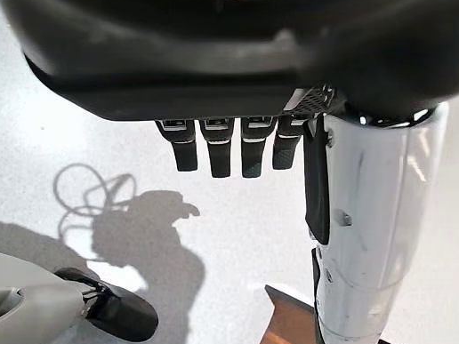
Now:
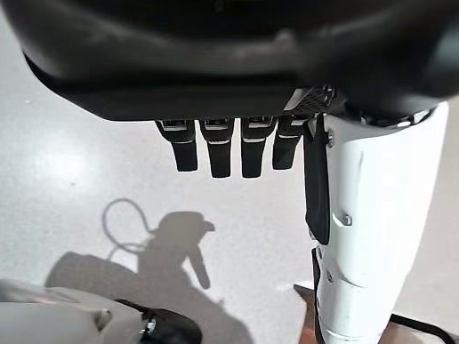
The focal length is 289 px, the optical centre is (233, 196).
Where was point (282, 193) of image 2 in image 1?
[272, 188]
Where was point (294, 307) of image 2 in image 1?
[262, 308]
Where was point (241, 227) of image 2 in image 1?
[222, 214]
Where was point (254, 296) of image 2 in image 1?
[222, 290]
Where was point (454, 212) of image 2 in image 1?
[433, 242]
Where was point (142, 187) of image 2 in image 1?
[123, 149]
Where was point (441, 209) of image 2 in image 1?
[423, 236]
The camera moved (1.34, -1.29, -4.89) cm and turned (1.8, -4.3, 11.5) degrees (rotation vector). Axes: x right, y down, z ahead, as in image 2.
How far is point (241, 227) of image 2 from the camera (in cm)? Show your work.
Same point in image 1: (222, 214)
Lens distortion: small
Corrected for the turn = (222, 214) rotated by (-1.8, 4.3, -11.5) degrees = (248, 223)
Shift in x = 248 - 241 = 7 px, too small to triangulate
Depth ≈ 61.1 cm
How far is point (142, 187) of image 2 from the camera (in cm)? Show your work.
Same point in image 1: (123, 149)
Lens distortion: small
Corrected for the turn = (123, 149) rotated by (-1.8, 4.3, -11.5) degrees = (141, 179)
Shift in y = 179 - 187 = -8 px, too small to triangulate
Depth ≈ 59.0 cm
